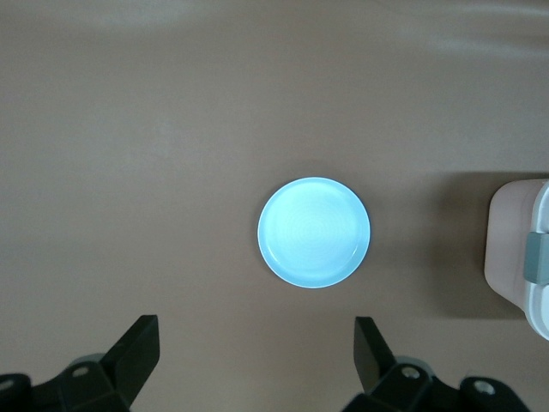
1. The light blue plate — how wide is it in reality, in millimetres? Leave out the unit.
187
2. How far does the light blue plate lie from the point of view of this shot, in millimetres? Leave out the unit.
566
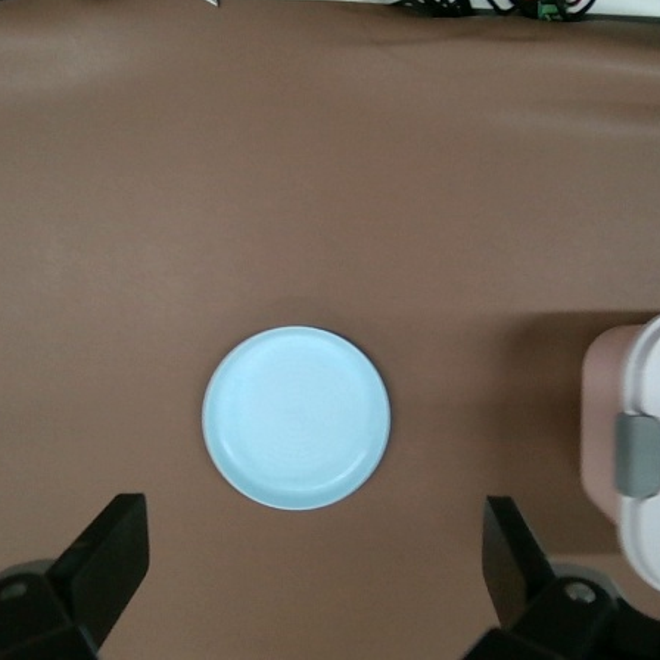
3. How far does the light blue plate lie from the point of view of this shot, in millimetres? Leave out the unit.
589
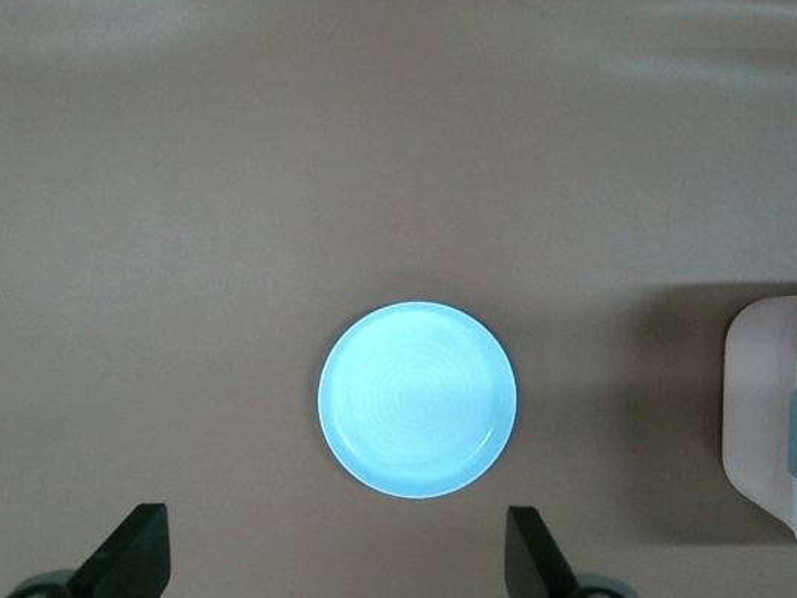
4. How far does the light blue plate lie from the point of view of this shot, in millimetres? Leave out the unit.
552
